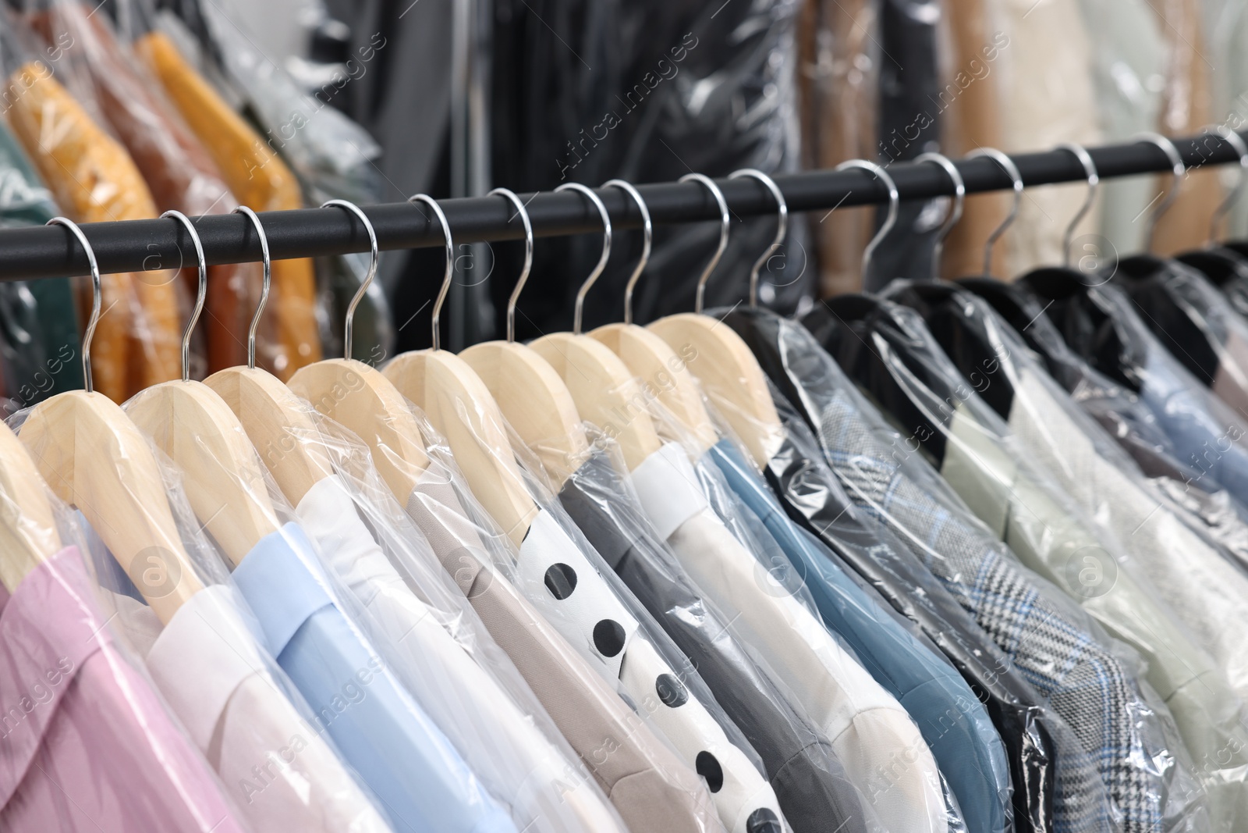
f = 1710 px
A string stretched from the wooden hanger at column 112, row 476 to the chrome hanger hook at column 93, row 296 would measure 0.105 m.
